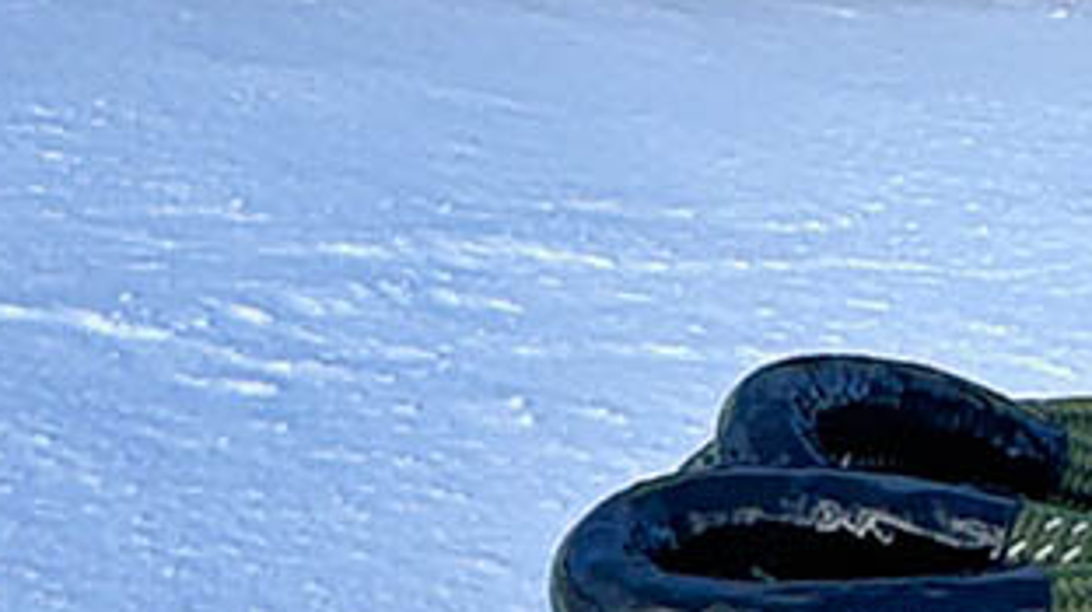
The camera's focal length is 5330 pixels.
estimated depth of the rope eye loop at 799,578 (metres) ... 1.92
